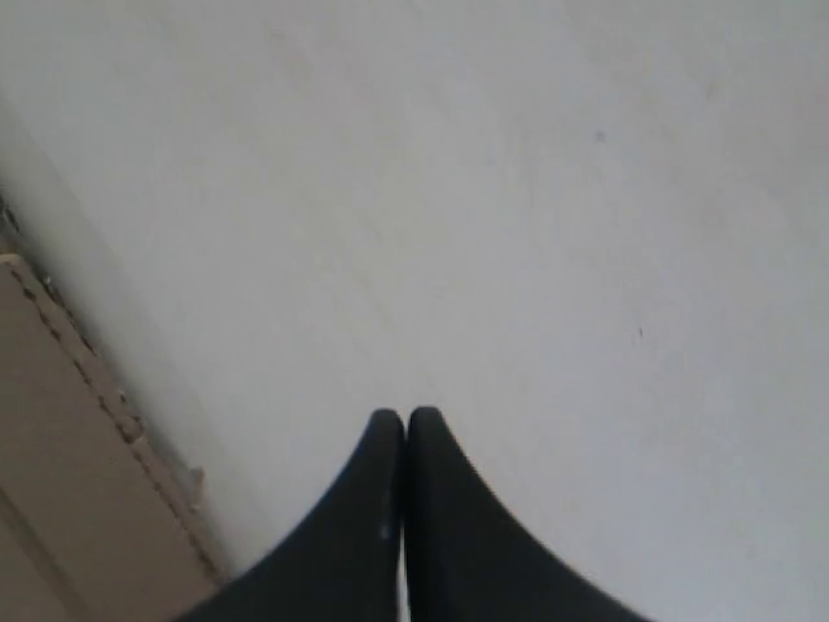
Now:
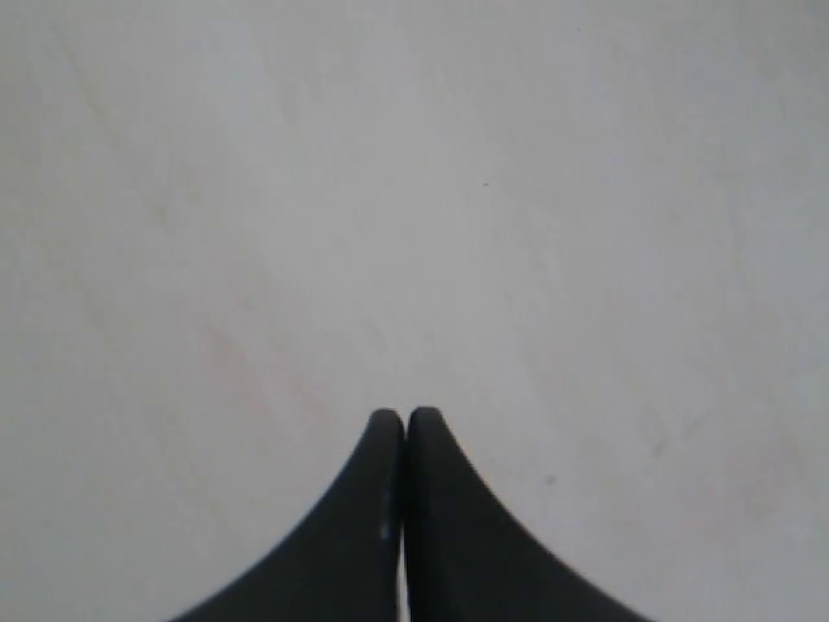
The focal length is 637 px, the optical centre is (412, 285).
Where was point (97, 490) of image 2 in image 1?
[208, 186]
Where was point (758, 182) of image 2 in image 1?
out of view
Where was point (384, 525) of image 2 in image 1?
on the gripper
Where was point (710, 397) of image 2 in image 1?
[776, 46]
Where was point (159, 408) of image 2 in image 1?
[243, 111]
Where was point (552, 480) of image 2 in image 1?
[612, 146]
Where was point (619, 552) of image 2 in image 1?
[684, 208]
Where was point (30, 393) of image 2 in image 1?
[135, 106]
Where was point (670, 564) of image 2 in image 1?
[737, 216]
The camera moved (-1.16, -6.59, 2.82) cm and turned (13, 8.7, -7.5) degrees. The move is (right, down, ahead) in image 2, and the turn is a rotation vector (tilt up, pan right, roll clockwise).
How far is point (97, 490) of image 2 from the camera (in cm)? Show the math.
Same point in image 1: (208, 186)
Lens distortion: small
Corrected for the turn = (208, 186) rotated by (-13, -8.7, 7.5) degrees = (105, 296)
Parallax in y = 296 - 490 = -194 px
Pixels from centre = 296 - 285 = 11 px
Depth = (focal length * move down - pixels from centre * move ahead) / parallax = (637 * (-6.59) - 11 * 2.82) / (-194) = (-4197.83 - 31.02) / (-194) = -4228.85 / (-194) = 21.8 cm
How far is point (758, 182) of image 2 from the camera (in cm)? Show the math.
Same point in image 1: out of view, so can't triangulate
Depth by eye: about 29.0 cm
